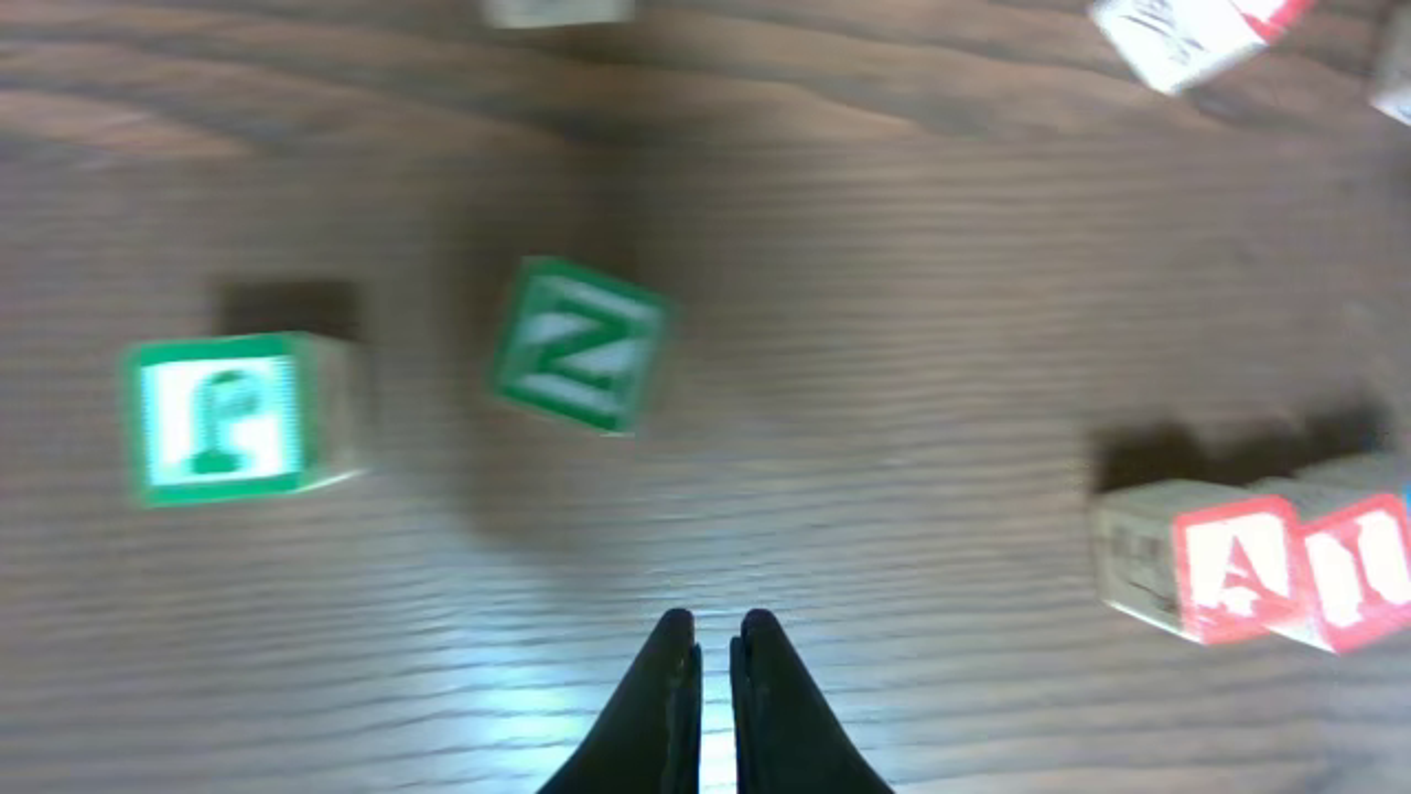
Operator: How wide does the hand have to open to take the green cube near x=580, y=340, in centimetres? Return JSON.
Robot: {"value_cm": 3}
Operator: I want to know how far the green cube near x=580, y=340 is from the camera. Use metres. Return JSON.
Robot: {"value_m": 0.14}
